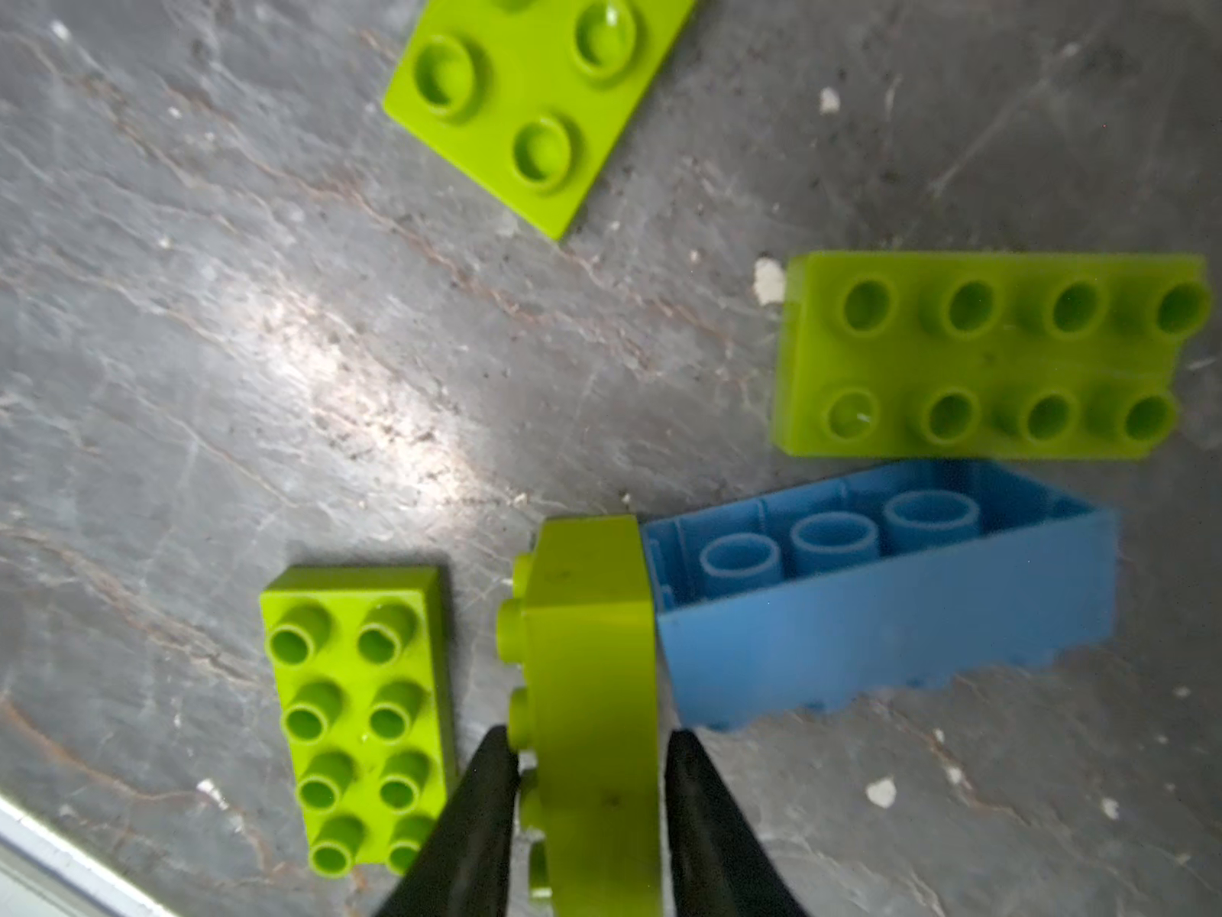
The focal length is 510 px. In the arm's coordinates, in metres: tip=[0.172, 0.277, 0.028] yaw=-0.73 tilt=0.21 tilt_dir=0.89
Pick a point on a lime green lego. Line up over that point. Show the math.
Lime green lego: pixel (938, 354)
Going straight down, the gripper lands at: (587, 750)
Error right in the image ~ 0.057 m
Error up in the image ~ 0.067 m
Image right, in the arm's axes = (cos(yaw), sin(yaw)) = (cos(-0.73), sin(-0.73)) = (0.745, -0.667)
Image up, in the arm's axes = (-sin(yaw), cos(yaw)) = (0.667, 0.745)
Move = error right * image right + error up * image up = 0.057 * (0.745, -0.667) + 0.067 * (0.667, 0.745) = (0.087, 0.012) m
Target = tip + move = (0.172, 0.277) + (0.087, 0.012) = (0.259, 0.289) m
Distance to move = sqrt(0.087**2 + 0.012**2) = 0.088 m
Lined up before moving (within 0.02 m)? 0.088 >= 0.02, so no
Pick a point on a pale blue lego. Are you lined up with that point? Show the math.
Pale blue lego: pixel (912, 571)
Going straight down, the gripper lands at: (587, 750)
Error right in the image ~ 0.046 m
Error up in the image ~ 0.040 m
Image right, in the arm's axes = (cos(yaw), sin(yaw)) = (cos(-0.73), sin(-0.73)) = (0.745, -0.667)
Image up, in the arm's axes = (-sin(yaw), cos(yaw)) = (0.667, 0.745)
Move = error right * image right + error up * image up = 0.046 * (0.745, -0.667) + 0.040 * (0.667, 0.745) = (0.061, -0.001) m
Target = tip + move = (0.172, 0.277) + (0.061, -0.001) = (0.233, 0.276) m
Distance to move = sqrt(0.061**2 + (-0.001)**2) = 0.061 m
Lined up (within 0.02 m)? 0.061 >= 0.02, so no
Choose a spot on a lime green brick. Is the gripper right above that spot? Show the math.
Lime green brick: pixel (520, 81)
Going straight down, the gripper lands at: (587, 750)
Error right in the image ~ -0.009 m
Error up in the image ~ 0.103 m
Image right, in the arm's axes = (cos(yaw), sin(yaw)) = (cos(-0.73), sin(-0.73)) = (0.745, -0.667)
Image up, in the arm's axes = (-sin(yaw), cos(yaw)) = (0.667, 0.745)
Move = error right * image right + error up * image up = -0.009 * (0.745, -0.667) + 0.103 * (0.667, 0.745) = (0.062, 0.083) m
Target = tip + move = (0.172, 0.277) + (0.062, 0.083) = (0.234, 0.360) m
Distance to move = sqrt(0.062**2 + 0.083**2) = 0.104 m
Lined up (within 0.02 m)? 0.104 >= 0.02, so no
